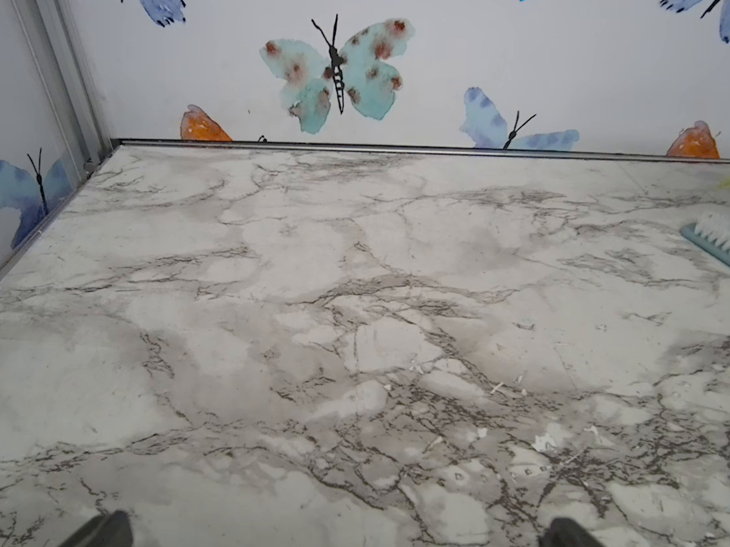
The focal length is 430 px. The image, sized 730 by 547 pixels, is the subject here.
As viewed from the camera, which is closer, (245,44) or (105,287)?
(105,287)

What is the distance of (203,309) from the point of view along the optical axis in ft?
0.90

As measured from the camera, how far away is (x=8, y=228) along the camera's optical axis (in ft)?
1.20

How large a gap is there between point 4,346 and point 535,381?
12.30 inches

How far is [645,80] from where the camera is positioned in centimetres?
47.9

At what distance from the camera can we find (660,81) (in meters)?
0.48

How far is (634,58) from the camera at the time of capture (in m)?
0.47

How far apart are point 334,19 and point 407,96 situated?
10.4 cm

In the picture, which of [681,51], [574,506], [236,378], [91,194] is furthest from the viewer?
[681,51]

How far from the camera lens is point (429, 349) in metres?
0.26

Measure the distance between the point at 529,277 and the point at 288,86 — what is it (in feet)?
1.01

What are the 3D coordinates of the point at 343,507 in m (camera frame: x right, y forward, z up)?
(-0.010, 0.192, -0.099)

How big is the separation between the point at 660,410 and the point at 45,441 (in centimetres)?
32.0

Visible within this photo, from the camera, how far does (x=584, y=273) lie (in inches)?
13.00

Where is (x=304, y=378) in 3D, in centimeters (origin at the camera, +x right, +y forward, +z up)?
(-3.5, 24.1, -5.6)

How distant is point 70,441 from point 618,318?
32.9 centimetres

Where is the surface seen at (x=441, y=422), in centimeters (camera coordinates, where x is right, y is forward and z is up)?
(3.9, 22.9, -7.3)

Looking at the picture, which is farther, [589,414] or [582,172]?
[582,172]

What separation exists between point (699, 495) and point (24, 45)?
58.9 cm

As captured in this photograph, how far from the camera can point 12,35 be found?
0.38 m

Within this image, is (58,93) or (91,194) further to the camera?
(58,93)

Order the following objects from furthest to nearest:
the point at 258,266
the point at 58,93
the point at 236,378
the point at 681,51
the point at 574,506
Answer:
the point at 681,51, the point at 58,93, the point at 258,266, the point at 236,378, the point at 574,506

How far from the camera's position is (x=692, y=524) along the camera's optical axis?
201mm
